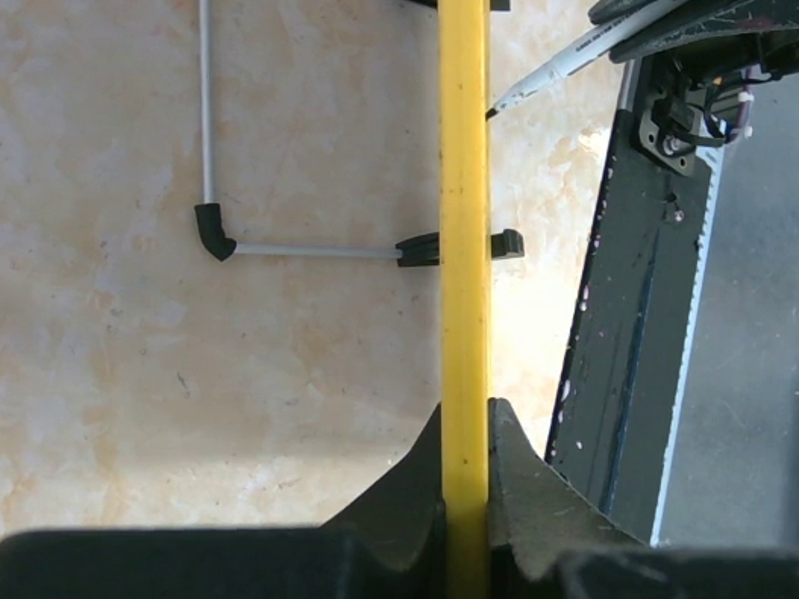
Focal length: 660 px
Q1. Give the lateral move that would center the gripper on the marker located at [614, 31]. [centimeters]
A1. 5.3 right

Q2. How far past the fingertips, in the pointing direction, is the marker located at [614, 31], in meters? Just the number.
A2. 0.159

